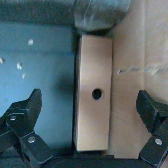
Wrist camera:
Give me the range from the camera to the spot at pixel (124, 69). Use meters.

0.189 meters

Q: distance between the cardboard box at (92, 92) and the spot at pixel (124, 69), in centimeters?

5.6 centimeters

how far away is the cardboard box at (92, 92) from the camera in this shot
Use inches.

8.5 inches

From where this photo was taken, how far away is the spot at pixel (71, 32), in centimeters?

22.5 centimeters

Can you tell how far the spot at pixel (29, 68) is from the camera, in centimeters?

22.7 centimeters

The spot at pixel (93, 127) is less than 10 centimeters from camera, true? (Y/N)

N

